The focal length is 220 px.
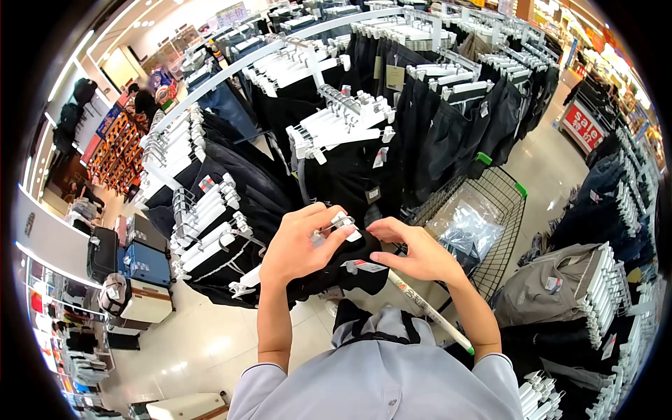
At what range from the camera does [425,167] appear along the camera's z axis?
1012 millimetres

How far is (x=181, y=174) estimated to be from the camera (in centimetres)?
49.6

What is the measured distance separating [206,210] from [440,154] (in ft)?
3.220

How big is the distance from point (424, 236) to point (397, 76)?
78.6 cm

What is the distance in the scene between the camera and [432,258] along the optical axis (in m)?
0.296

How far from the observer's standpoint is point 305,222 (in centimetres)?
26.8

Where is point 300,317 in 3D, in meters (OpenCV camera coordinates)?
(-0.362, 0.744, 1.565)

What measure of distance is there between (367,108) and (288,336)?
66.0 cm

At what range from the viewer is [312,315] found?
1.539m

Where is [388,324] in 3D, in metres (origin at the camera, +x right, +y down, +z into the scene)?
(0.113, 0.269, 0.519)

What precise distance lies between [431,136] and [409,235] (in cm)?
68.6

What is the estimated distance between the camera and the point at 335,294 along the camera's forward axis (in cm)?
61.1

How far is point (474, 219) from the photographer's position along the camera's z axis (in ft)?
3.526

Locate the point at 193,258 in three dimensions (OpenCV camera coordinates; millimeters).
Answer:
(-437, 100, 492)

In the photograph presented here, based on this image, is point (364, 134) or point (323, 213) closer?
point (323, 213)

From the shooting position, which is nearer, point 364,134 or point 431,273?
point 431,273

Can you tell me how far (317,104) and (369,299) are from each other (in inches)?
51.01

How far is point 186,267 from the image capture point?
489mm

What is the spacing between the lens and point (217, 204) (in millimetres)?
551

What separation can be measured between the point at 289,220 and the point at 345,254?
0.138m
